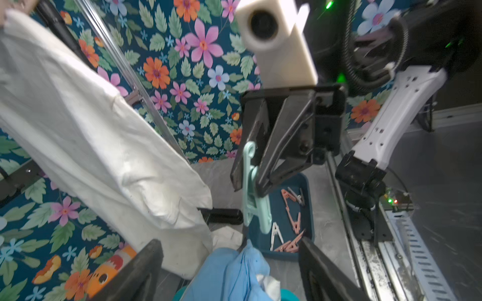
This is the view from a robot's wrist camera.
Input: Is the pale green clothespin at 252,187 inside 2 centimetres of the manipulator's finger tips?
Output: No.
